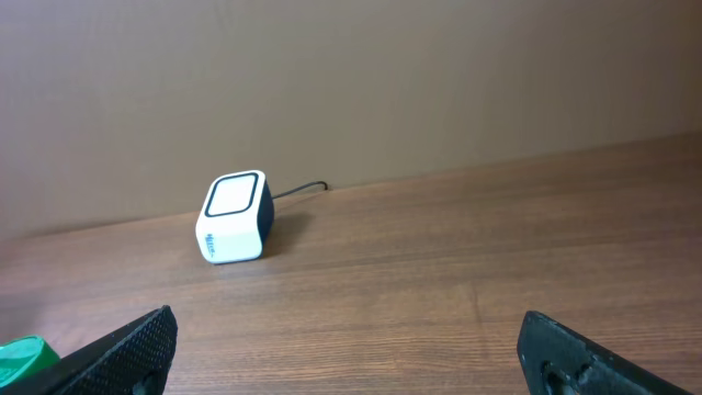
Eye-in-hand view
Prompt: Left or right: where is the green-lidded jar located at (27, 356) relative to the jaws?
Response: left

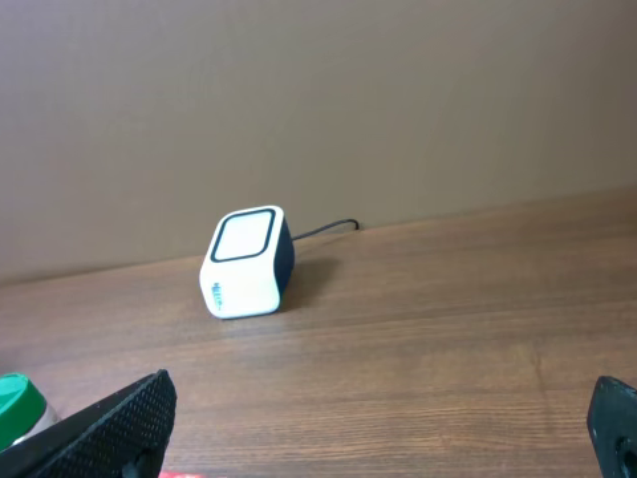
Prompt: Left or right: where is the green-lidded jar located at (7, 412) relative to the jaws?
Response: left

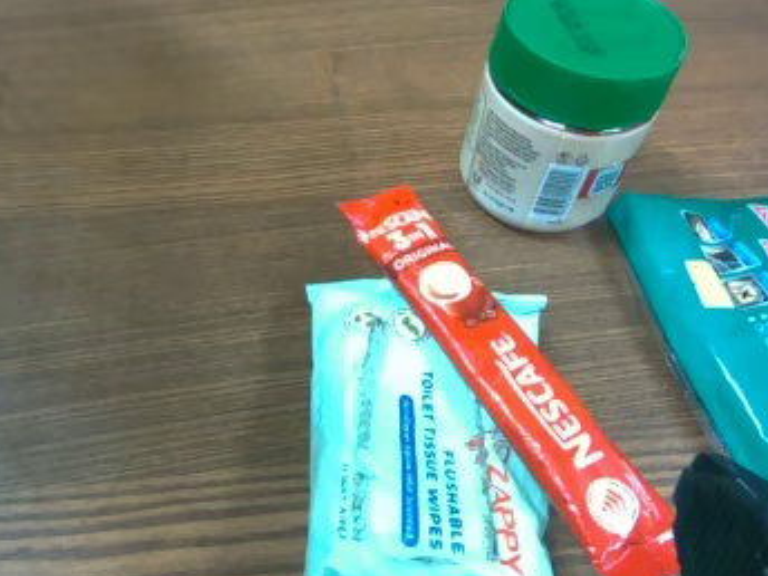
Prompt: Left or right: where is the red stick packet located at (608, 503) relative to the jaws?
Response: right

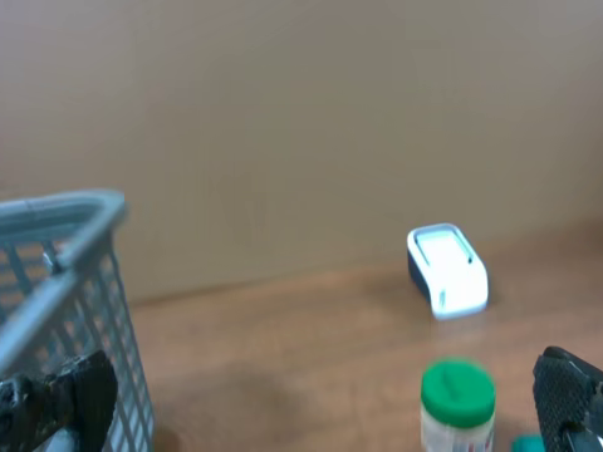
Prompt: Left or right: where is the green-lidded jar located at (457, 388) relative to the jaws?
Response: right

